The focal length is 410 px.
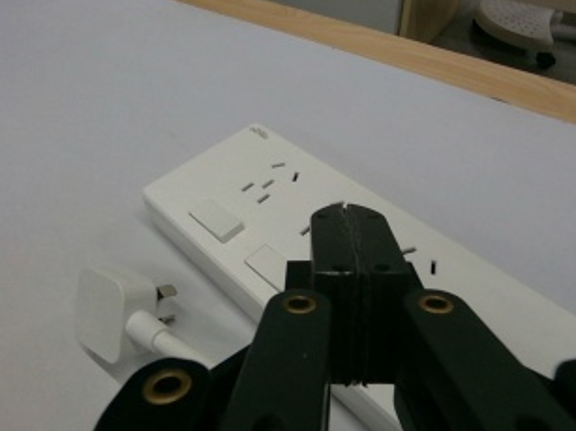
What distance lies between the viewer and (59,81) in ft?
1.154

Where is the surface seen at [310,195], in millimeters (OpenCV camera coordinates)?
(12, -10, 214)

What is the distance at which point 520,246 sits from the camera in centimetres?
21.5

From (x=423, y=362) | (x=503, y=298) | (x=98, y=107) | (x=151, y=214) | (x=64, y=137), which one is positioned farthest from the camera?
(x=98, y=107)

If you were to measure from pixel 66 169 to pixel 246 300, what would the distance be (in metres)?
0.170

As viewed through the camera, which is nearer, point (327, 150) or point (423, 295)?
point (423, 295)

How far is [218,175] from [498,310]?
154 mm

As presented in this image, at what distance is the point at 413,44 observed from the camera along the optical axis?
0.404 meters

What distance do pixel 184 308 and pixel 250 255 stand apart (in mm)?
44

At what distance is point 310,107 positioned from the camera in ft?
1.013

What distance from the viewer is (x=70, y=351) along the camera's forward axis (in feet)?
0.625

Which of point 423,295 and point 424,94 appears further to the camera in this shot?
point 424,94

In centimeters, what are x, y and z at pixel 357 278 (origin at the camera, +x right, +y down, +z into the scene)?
(1.3, 1.2, 7.5)

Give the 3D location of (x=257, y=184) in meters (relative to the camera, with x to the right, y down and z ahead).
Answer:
(-0.016, -0.017, 0.221)

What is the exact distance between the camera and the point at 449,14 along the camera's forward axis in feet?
5.354

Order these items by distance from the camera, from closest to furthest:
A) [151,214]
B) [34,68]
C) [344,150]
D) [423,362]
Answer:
[423,362] < [151,214] < [344,150] < [34,68]

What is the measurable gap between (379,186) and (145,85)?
0.709ft

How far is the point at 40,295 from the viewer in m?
0.211

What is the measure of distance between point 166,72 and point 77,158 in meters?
0.116

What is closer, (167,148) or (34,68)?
(167,148)

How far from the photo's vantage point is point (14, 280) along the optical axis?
21.9 centimetres

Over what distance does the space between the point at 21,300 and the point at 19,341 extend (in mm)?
24

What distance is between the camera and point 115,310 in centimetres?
16.6
